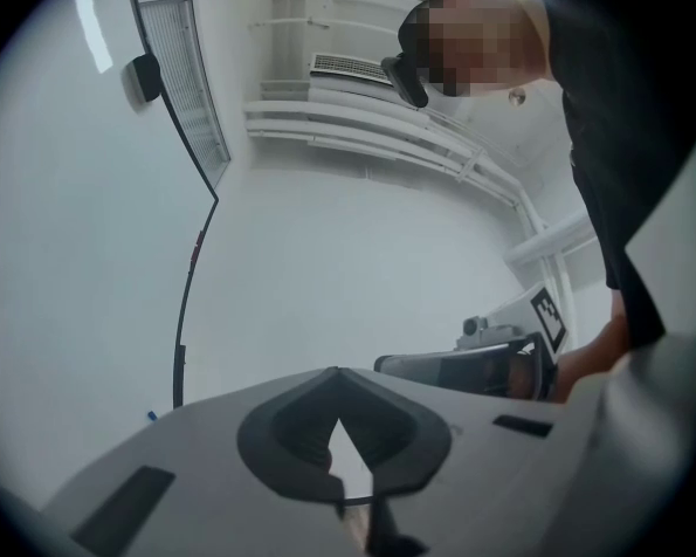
Prompt: Does the spot at pixel <450, 357> or the spot at pixel <324, 341> sit farther from the camera?
a: the spot at pixel <450, 357>
b: the spot at pixel <324, 341>
Response: b

Prompt: does the spot at pixel <276, 274> sit further than 60 cm away from the lens
a: Yes
b: No
Response: a

Prompt: Is the spot at pixel <193, 279> farther from the camera than the spot at pixel <188, 258>, or is it the other way around?
a: the spot at pixel <188, 258>
b: the spot at pixel <193, 279>
Response: b

Prompt: For the log: distance between the spot at pixel <276, 274> and the spot at pixel <450, 357>?
a: 58.2 cm
b: 117.4 cm
c: 166.8 cm
d: 82.7 cm
Response: b

